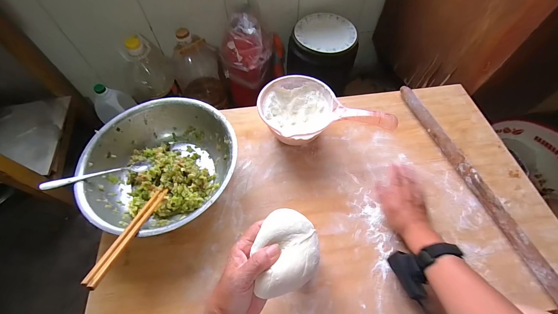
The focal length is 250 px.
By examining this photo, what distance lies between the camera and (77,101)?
0.877 metres

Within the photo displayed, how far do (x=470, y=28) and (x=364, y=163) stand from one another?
1.463 ft

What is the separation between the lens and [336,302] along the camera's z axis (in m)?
0.402

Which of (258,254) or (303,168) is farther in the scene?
(303,168)

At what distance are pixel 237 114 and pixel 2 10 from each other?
2.139ft

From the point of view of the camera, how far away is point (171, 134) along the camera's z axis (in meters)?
0.547

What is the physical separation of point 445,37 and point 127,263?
0.923 meters

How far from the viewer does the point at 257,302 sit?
0.291m

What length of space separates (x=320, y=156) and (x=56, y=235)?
3.031 feet

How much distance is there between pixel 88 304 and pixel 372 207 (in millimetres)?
513

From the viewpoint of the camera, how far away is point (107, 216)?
0.427 meters

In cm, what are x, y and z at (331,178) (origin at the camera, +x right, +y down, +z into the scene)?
(10.8, 4.5, 51.0)

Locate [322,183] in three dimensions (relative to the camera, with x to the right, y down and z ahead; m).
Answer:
(0.090, 0.055, 0.505)

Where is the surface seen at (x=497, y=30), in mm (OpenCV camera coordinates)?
(489, -283, 552)

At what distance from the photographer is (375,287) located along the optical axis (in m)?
0.410

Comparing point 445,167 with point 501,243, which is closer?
point 501,243

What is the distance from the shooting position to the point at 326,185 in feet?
1.647

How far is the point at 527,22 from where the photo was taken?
495 millimetres

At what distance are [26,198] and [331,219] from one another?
3.062 ft

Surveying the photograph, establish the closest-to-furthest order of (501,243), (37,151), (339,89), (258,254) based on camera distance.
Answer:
(258,254) < (501,243) < (37,151) < (339,89)

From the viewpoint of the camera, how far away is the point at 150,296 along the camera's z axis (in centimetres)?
40.7

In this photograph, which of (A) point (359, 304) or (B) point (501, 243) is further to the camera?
(B) point (501, 243)

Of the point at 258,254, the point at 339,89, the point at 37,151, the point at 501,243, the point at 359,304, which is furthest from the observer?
the point at 339,89
